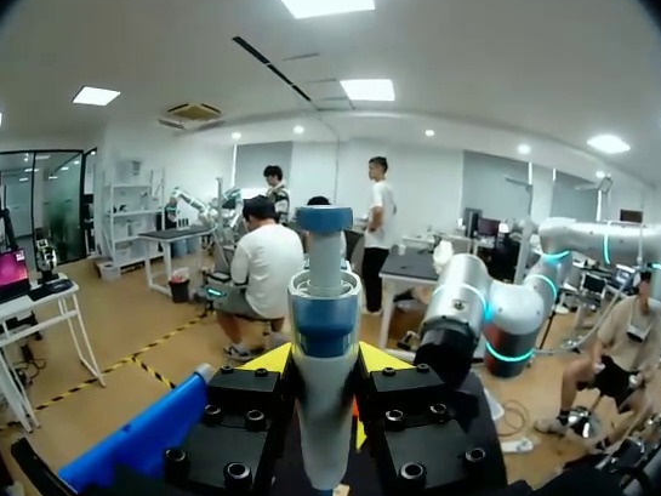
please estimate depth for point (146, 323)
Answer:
Around 203.6 cm.
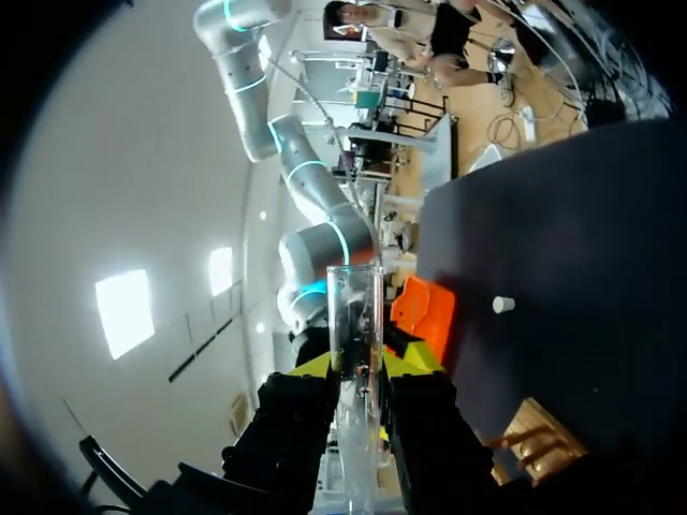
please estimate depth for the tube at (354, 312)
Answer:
Around 9.3 cm.
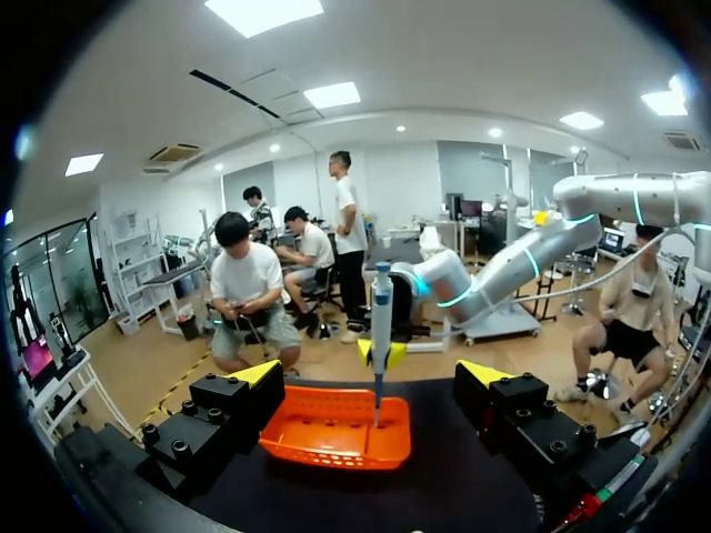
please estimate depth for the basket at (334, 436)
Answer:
Around 41.4 cm.
